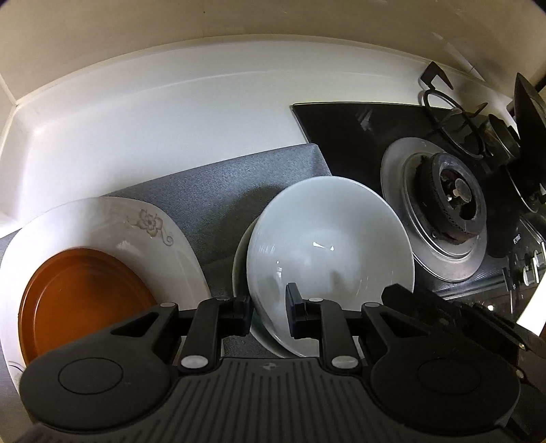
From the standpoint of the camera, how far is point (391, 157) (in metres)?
0.283

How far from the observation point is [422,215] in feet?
0.837

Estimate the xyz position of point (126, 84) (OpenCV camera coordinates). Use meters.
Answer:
(-0.178, -0.181, 0.239)

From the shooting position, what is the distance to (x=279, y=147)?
0.260 meters

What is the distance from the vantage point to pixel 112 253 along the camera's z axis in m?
0.165

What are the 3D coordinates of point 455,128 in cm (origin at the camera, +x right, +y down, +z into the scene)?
(33.9, -18.8, 35.0)

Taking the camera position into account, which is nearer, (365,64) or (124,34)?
(124,34)

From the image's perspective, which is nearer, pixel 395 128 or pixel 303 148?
pixel 303 148

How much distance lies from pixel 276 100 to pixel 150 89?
161 mm

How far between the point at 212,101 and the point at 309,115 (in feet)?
0.381

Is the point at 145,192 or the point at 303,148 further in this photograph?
the point at 303,148

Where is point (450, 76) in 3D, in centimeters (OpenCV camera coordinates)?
(39.0, -33.7, 37.4)

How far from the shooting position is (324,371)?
2.30 inches

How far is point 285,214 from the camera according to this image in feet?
0.526

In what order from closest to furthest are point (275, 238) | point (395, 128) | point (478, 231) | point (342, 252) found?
point (275, 238)
point (342, 252)
point (478, 231)
point (395, 128)

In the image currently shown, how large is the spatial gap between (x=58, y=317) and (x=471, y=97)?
0.795 meters

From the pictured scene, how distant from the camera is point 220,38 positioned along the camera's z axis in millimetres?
241

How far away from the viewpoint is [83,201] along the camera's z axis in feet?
0.521

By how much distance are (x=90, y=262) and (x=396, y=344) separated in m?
0.202

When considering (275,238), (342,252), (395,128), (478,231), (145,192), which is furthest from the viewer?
(395,128)

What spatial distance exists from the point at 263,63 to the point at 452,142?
1.054 ft

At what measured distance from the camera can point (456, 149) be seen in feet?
1.080

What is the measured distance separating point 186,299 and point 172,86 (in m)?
0.260
